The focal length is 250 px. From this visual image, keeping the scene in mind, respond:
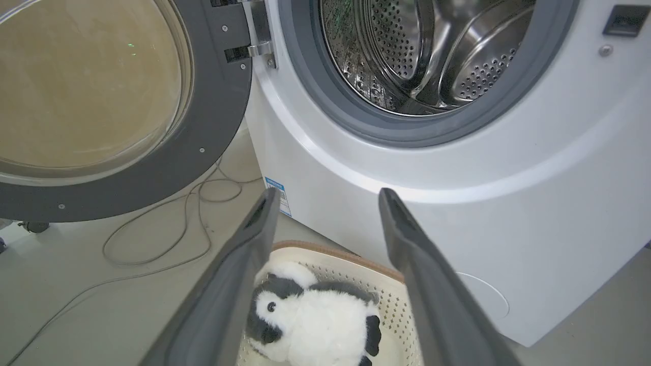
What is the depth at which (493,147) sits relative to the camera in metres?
0.280

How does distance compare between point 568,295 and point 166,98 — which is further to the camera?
point 166,98

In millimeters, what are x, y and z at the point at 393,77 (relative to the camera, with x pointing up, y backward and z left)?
(282, -679, -186)

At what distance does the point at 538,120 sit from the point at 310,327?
369 mm

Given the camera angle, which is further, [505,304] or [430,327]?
[505,304]

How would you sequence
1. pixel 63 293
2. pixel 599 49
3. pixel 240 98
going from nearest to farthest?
pixel 599 49
pixel 240 98
pixel 63 293

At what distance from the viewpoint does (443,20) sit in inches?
21.56

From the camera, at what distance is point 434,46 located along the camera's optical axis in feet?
1.917

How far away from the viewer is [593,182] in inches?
8.81

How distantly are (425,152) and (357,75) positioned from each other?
40.0 centimetres

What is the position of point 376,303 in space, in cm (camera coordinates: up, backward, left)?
(-20.5, -41.2, -8.4)

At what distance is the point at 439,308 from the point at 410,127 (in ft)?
0.992

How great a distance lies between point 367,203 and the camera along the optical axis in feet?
1.420

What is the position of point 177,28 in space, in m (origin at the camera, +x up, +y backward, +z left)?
(0.204, -0.328, 0.199)

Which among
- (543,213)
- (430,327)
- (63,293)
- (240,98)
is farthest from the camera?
(63,293)

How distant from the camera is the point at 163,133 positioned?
1.262 feet

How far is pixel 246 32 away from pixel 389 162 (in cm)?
28.9

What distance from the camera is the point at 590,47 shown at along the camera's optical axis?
19.3 cm

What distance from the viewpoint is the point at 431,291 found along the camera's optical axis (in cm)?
6.8

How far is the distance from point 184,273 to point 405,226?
0.650 metres

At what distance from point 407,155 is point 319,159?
0.529 feet

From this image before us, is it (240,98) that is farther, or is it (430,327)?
(240,98)

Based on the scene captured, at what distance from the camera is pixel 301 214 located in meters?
0.600
